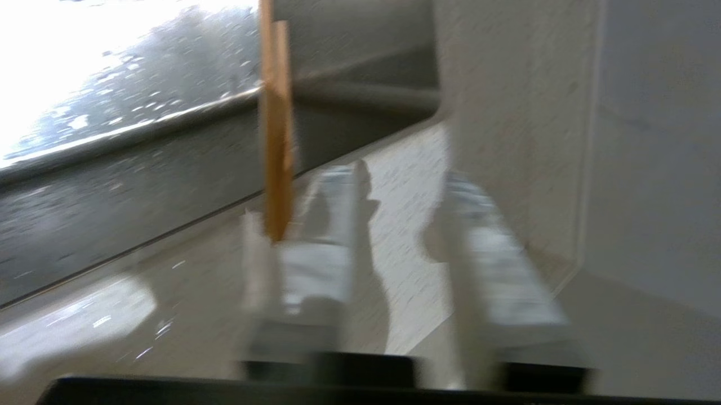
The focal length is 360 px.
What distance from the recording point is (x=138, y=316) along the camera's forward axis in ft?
0.499

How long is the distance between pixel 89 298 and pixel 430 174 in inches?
7.63

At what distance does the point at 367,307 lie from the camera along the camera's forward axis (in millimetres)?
239

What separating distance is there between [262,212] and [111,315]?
74 mm

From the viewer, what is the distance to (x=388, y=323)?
0.253 meters

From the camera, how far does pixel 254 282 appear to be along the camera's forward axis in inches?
7.17

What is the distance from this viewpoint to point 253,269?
0.590ft

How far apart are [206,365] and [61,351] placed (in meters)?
0.059

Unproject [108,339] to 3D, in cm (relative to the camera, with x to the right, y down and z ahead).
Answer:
(-10.4, 5.6, 14.8)

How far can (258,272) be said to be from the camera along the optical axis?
182 mm

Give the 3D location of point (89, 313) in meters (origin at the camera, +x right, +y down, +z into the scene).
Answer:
(-0.109, 0.044, 0.144)

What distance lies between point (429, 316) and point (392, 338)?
0.038 meters

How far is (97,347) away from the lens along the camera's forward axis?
0.147m

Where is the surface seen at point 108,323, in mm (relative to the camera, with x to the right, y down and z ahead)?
(-103, 49, 147)

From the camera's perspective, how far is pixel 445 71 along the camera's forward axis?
23.8 cm

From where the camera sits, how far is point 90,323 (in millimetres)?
145
